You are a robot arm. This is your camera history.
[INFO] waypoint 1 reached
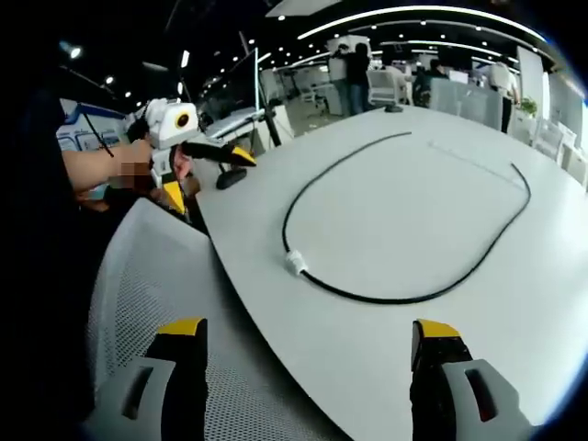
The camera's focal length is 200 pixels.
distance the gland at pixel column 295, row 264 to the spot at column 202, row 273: 16 centimetres
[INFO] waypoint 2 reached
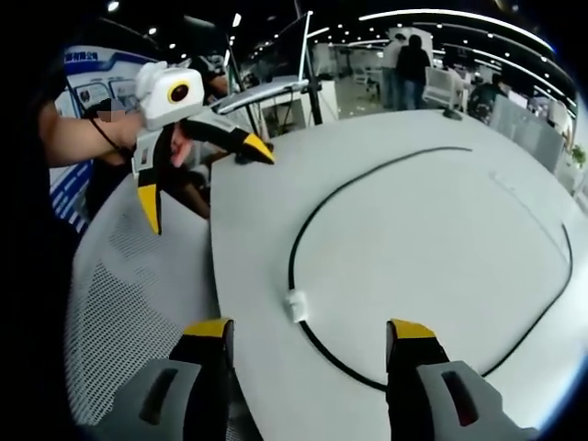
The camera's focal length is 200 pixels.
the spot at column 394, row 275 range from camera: 19 centimetres
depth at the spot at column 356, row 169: 34 centimetres
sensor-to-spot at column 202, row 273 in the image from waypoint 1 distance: 29 centimetres
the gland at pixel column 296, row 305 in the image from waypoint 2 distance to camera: 18 centimetres
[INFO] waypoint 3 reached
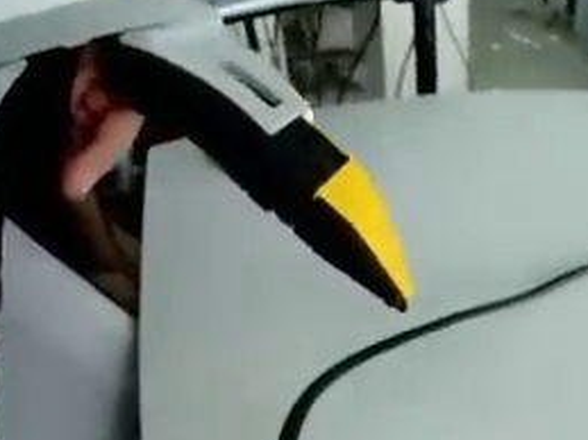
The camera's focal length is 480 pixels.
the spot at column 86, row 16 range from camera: 13 centimetres
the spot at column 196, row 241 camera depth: 38 centimetres
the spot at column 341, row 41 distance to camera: 246 centimetres
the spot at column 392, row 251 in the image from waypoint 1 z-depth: 24 centimetres
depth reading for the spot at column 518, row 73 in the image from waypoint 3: 263 centimetres
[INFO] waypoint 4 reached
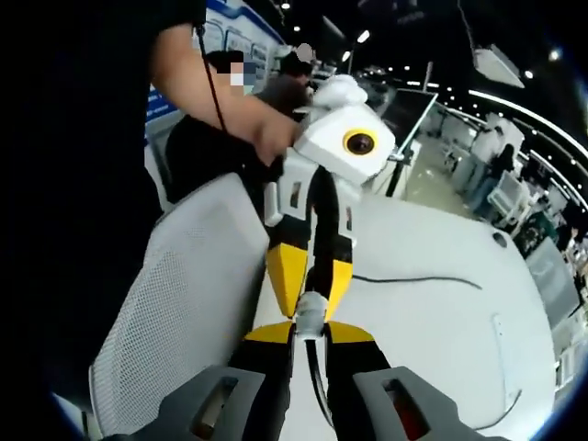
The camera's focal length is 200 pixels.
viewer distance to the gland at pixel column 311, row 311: 11 centimetres
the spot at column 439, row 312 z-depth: 30 centimetres
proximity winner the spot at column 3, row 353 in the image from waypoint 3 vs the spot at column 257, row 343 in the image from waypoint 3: The spot at column 3, row 353 in the image from waypoint 3
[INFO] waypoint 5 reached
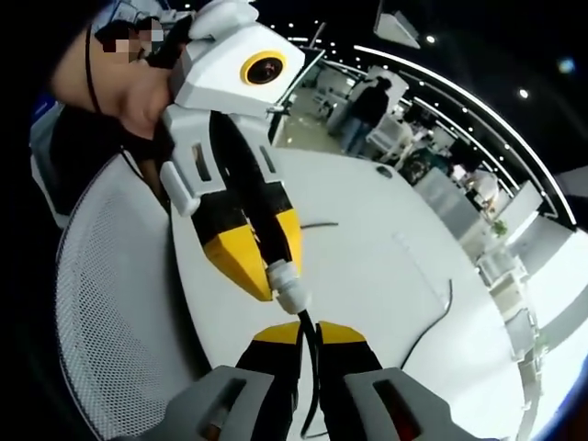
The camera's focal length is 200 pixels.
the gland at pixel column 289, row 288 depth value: 11 centimetres
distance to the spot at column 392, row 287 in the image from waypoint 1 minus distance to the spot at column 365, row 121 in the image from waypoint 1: -49 centimetres
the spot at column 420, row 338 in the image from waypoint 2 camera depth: 7 centimetres
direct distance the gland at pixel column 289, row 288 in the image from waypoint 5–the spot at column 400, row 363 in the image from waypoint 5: 35 centimetres
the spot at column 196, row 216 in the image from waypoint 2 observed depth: 30 centimetres
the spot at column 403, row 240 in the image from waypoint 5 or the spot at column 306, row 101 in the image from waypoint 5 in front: The spot at column 403, row 240 in the image from waypoint 5
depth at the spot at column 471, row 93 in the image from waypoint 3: 58 centimetres
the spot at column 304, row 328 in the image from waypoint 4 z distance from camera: 10 centimetres
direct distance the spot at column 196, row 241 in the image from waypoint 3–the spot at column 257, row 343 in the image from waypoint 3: 12 centimetres
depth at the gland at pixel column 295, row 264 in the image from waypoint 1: 25 centimetres
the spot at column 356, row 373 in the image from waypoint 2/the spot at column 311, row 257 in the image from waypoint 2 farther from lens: The spot at column 311, row 257 in the image from waypoint 2
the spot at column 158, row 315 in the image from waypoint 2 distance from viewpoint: 16 centimetres
